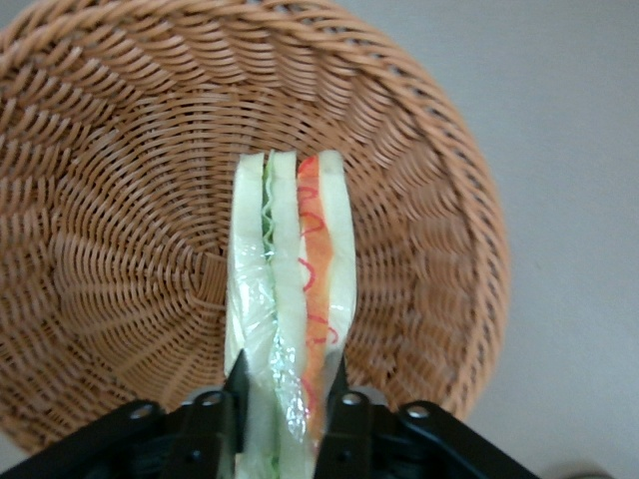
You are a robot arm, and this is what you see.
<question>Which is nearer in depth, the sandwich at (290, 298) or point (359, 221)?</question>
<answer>That would be the sandwich at (290, 298).</answer>
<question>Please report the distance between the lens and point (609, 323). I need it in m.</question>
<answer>Roughly 0.252 meters from the viewpoint.</answer>
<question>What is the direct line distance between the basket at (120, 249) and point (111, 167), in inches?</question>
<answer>roughly 1.9 inches</answer>
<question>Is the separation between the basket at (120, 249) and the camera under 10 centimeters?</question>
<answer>no</answer>
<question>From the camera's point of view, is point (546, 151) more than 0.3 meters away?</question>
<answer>no</answer>
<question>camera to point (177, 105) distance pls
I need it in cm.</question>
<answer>Depth: 20.9 centimeters.</answer>
